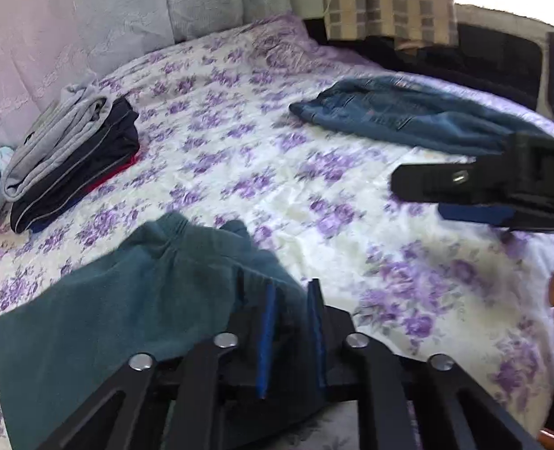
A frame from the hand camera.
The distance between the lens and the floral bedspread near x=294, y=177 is 27.8cm.
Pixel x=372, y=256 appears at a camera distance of 18.4cm.
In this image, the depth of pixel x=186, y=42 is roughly 65.4cm.
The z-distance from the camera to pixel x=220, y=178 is 30.1cm.
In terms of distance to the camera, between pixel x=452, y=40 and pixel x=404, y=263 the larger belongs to pixel x=452, y=40.
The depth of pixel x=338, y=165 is 27.6cm.
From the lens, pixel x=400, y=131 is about 28.8cm away.
